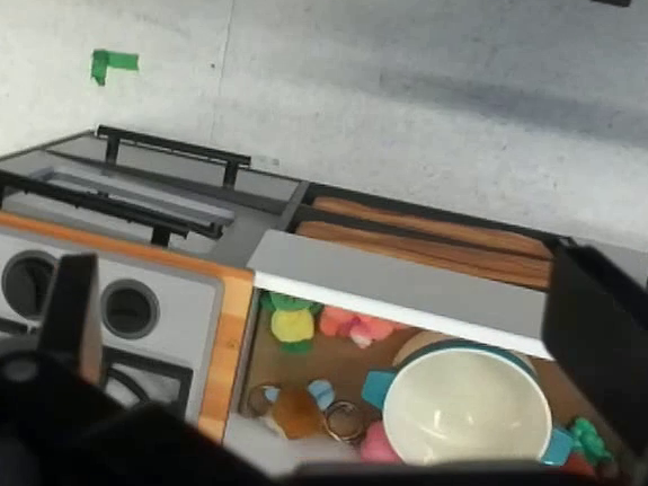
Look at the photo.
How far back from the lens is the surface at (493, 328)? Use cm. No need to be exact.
Close to 67 centimetres.
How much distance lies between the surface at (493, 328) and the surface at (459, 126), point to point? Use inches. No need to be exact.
About 23 inches apart.
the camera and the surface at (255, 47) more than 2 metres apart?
no
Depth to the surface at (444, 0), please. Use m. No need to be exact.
Roughly 1.17 metres from the viewpoint.
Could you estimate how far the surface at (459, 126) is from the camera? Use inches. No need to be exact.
It's 47 inches away.
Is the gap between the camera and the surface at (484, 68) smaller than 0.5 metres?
no
